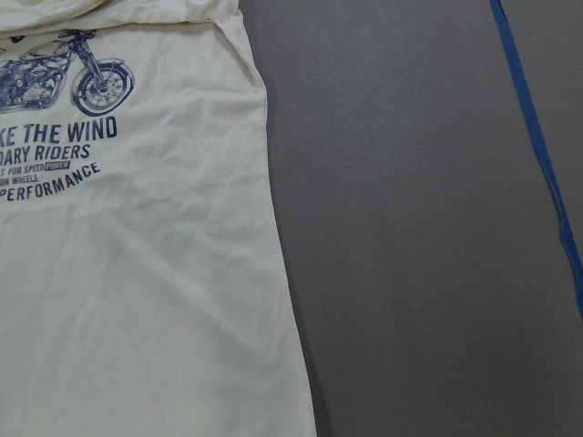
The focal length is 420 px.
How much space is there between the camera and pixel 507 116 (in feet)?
1.03

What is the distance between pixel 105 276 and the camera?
0.955 feet

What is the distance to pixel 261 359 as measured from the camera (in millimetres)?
269

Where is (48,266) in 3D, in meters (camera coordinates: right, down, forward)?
(-0.171, 0.034, 0.295)

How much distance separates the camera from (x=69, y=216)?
306 mm

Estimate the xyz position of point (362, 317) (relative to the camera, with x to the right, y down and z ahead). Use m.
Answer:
(0.046, 0.066, 0.276)

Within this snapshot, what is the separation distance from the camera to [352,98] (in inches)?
12.87

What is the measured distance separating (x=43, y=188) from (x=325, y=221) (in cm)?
21.2

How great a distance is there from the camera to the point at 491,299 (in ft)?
0.90

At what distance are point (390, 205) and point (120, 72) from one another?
0.24m

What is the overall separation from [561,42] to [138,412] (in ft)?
1.35

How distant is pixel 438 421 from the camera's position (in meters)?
0.26

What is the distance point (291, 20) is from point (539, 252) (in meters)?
0.26

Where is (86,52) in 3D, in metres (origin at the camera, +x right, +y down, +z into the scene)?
(-0.173, -0.138, 0.352)

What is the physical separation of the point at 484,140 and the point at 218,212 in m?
0.20

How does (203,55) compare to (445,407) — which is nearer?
(445,407)

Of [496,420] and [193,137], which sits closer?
[496,420]

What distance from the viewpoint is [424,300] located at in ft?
0.91

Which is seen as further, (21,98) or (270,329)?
(21,98)

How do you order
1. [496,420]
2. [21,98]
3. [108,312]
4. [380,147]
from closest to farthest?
[496,420] → [108,312] → [380,147] → [21,98]

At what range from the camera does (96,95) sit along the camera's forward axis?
0.34 metres

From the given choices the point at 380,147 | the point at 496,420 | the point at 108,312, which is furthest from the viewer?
the point at 380,147

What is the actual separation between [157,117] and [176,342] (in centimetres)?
17.1
